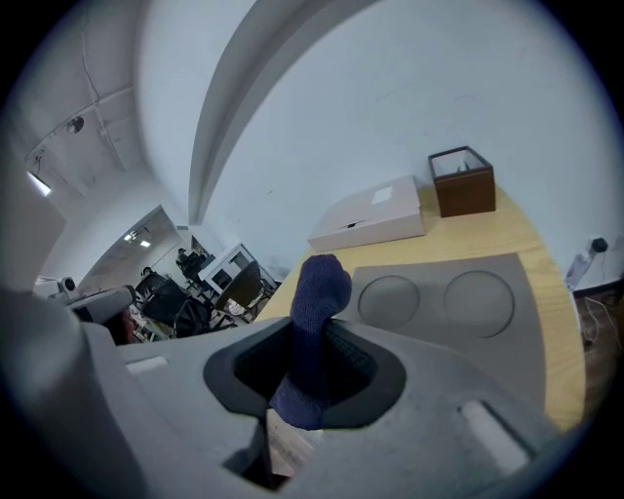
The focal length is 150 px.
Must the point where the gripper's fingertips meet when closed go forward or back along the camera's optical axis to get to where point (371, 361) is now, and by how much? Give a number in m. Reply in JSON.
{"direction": "back", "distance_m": 0.052}

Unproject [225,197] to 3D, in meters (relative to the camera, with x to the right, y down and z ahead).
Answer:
(-0.705, -0.420, 1.119)

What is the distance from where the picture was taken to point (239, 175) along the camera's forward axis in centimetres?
84.1

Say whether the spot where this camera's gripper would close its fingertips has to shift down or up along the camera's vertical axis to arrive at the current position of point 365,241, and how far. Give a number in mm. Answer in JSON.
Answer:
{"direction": "up", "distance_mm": 67}

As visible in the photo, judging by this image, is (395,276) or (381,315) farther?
(395,276)

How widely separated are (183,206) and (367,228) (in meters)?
2.15

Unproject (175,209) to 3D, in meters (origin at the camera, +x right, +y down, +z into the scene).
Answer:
(-2.172, -0.619, 1.886)

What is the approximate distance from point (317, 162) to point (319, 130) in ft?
0.41

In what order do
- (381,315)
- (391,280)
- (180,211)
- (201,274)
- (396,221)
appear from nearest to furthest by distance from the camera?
(381,315), (391,280), (396,221), (201,274), (180,211)

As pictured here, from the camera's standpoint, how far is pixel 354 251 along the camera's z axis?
1.235 feet

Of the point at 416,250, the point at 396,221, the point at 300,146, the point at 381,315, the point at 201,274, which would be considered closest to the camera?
the point at 381,315

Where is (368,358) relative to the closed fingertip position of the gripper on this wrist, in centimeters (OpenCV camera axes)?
(3.5, -0.1, -5.0)

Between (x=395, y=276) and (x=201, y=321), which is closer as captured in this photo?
(x=395, y=276)

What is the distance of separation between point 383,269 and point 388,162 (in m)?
0.39

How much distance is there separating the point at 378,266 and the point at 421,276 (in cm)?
6.9

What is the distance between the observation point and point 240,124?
565 mm

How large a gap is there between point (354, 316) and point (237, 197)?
1.13 metres

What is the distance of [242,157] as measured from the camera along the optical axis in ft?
2.36

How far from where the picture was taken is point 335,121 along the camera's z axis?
39.8 cm

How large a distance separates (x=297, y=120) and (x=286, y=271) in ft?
4.14

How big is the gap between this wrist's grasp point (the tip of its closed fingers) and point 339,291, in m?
0.04

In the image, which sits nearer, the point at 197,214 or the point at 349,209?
the point at 349,209

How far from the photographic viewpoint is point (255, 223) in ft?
3.73

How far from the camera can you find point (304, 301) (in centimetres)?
9.9

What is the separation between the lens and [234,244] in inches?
70.43

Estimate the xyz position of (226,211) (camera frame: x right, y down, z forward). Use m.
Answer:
(-0.785, -0.343, 1.281)

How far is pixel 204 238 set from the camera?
2.32 meters
